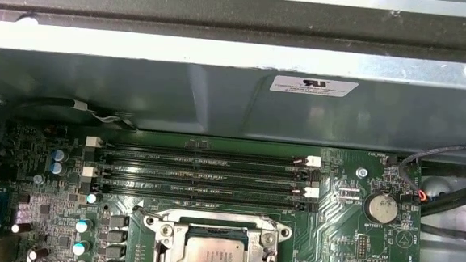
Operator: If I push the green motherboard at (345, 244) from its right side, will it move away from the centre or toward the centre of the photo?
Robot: Toward the centre.
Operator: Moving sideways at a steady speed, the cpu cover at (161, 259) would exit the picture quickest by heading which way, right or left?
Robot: Left.
